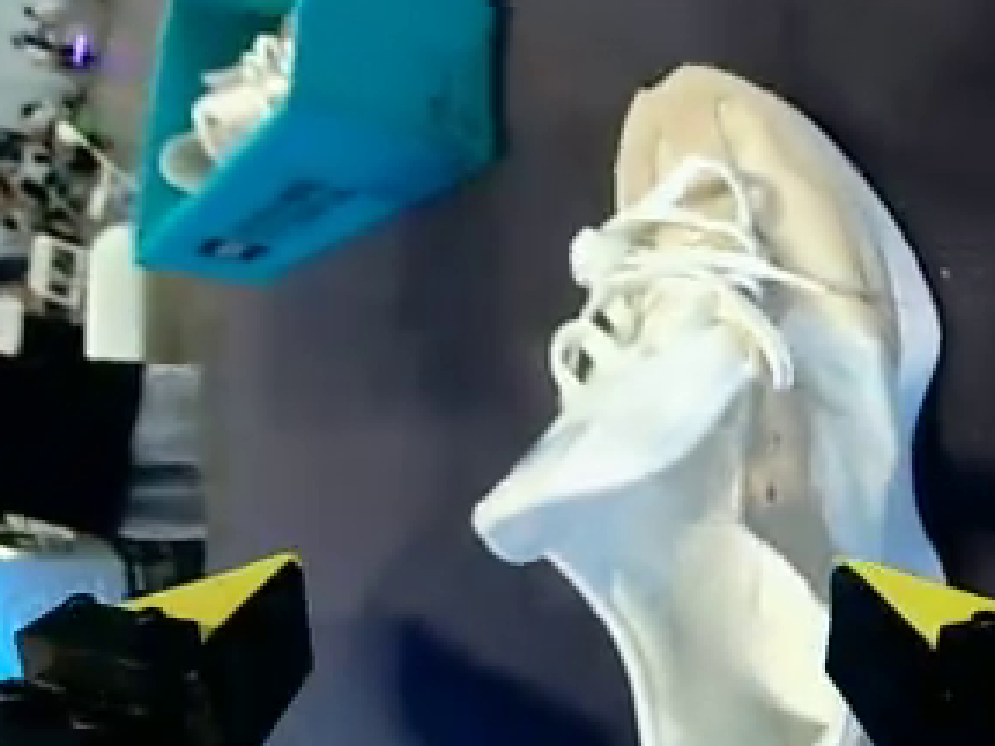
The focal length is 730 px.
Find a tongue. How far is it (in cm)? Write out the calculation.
Position in the image: (656, 404)
Endpoints: (477, 526), (740, 345)
Size in pixels = √((740 − 477)² + (526 − 345)²) = 319 px
Actual size ≈ 8.3 cm
Depth = focal length × actual size / size in pixels = 730 × 8.3 / 319 = 19.0 cm
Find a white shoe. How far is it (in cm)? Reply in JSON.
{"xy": [251, 91], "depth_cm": 47.7}
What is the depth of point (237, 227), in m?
0.51
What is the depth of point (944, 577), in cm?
22.7
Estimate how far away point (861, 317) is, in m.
0.22
